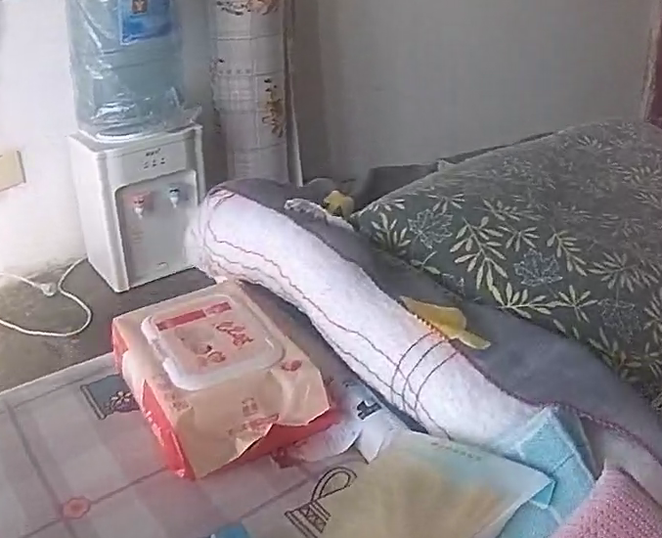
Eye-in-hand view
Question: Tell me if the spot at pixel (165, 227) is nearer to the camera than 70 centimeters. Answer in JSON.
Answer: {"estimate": false}

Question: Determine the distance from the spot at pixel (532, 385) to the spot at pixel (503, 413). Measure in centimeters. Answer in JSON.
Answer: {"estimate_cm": 2.3}

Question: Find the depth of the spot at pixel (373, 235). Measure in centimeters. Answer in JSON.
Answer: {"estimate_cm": 55.5}

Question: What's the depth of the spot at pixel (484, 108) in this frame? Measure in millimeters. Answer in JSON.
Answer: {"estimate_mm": 2332}

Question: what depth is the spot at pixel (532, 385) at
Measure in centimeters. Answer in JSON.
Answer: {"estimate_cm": 39.0}

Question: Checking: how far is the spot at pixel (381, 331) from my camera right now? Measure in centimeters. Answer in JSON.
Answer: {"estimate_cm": 45.1}

